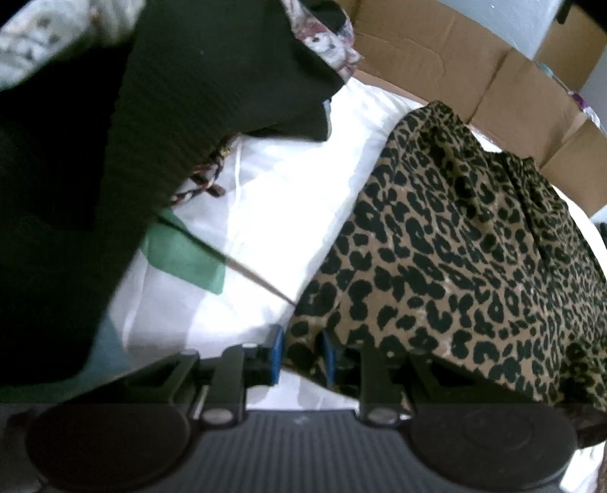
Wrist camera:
<question>How far back from the lens is pixel [342, 322]?</question>
<answer>About 18.4 cm from the camera.</answer>
<question>Compare pixel [271, 233] with pixel [197, 302]: which one is closer to the camera?</question>
<answer>Pixel [197, 302] is nearer the lens.</answer>
<question>Camera-to-pixel [292, 361] range?</question>
<answer>It's roughly 16.1 cm from the lens.</answer>
<question>Estimate depth: pixel [415, 275].</question>
<answer>I'd say 20.5 cm.</answer>
<question>Need depth of pixel [329, 43] from the camera.</question>
<answer>About 16.9 cm from the camera.</answer>
<question>distance from camera to pixel [279, 302]?</question>
<answer>It's 18.5 cm away.</answer>
<question>Say how far pixel [292, 361] is from pixel [329, 43].</question>
<answer>Around 23.5 cm, point to point.</answer>
